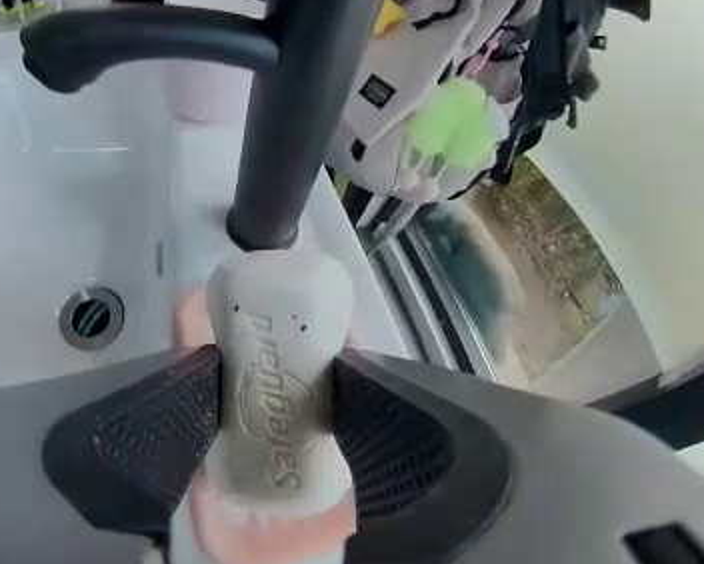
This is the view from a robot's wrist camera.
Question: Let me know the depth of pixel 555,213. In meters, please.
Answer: 1.543 meters

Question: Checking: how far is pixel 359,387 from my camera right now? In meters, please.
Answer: 0.103 meters

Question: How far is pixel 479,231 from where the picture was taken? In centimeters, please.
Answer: 126.8 centimeters

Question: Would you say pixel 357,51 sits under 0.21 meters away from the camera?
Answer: yes

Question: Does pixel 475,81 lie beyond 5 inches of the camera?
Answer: yes

